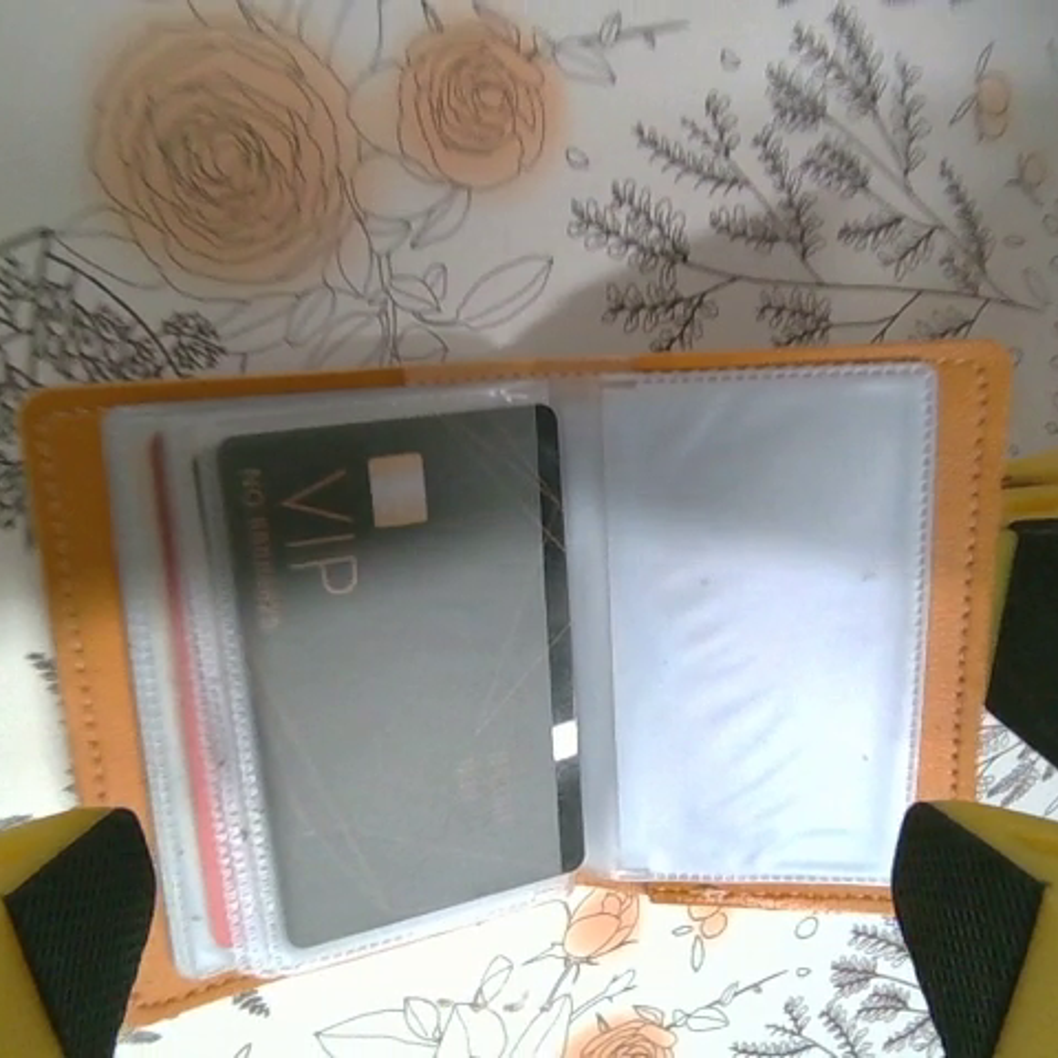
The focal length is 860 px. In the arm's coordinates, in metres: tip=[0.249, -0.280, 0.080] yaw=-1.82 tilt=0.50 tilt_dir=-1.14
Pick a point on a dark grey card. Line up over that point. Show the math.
Dark grey card: at (413, 662)
Where the gripper would land: (392, 698)
Error right in the image ~ 0.004 m
Error up in the image ~ 0.006 m
Image right, in the arm's axes = (cos(yaw), sin(yaw)) = (cos(-1.82), sin(-1.82)) = (-0.247, -0.969)
Image up, in the arm's axes = (-sin(yaw), cos(yaw)) = (0.969, -0.247)
Move = error right * image right + error up * image up = 0.004 * (-0.247, -0.969) + 0.006 * (0.969, -0.247) = (0.005, -0.005) m
Goal = tip + move = (0.249, -0.280) + (0.005, -0.005) = (0.254, -0.285) m
Length of the move = sqrt(0.005**2 + (-0.005)**2) = 0.007 m
Lined up before the move (within 0.02 m)? 0.007 < 0.02, so yes
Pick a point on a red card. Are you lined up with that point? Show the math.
Red card: at (186, 706)
Where the gripper would land: (392, 698)
Error right in the image ~ -0.032 m
Error up in the image ~ 0.002 m
Image right, in the arm's axes = (cos(yaw), sin(yaw)) = (cos(-1.82), sin(-1.82)) = (-0.247, -0.969)
Image up, in the arm's axes = (-sin(yaw), cos(yaw)) = (0.969, -0.247)
Move = error right * image right + error up * image up = -0.032 * (-0.247, -0.969) + 0.002 * (0.969, -0.247) = (0.010, 0.031) m
Goal = tip + move = (0.249, -0.280) + (0.010, 0.031) = (0.259, -0.249) m
Length of the move = sqrt(0.010**2 + 0.031**2) = 0.033 m
Lined up (within 0.02 m)? 0.033 >= 0.02, so no
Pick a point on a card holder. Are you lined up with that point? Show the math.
Card holder: at (763, 618)
Where the gripper would land: (392, 698)
Error right in the image ~ 0.062 m
Error up in the image ~ 0.011 m
Image right, in the arm's axes = (cos(yaw), sin(yaw)) = (cos(-1.82), sin(-1.82)) = (-0.247, -0.969)
Image up, in the arm's axes = (-sin(yaw), cos(yaw)) = (0.969, -0.247)
Move = error right * image right + error up * image up = 0.062 * (-0.247, -0.969) + 0.011 * (0.969, -0.247) = (-0.005, -0.063) m
Goal = tip + move = (0.249, -0.280) + (-0.005, -0.063) = (0.244, -0.343) m
Length of the move = sqrt((-0.005)**2 + (-0.063)**2) = 0.063 m
Lined up (within 0.02 m)? 0.063 >= 0.02, so no
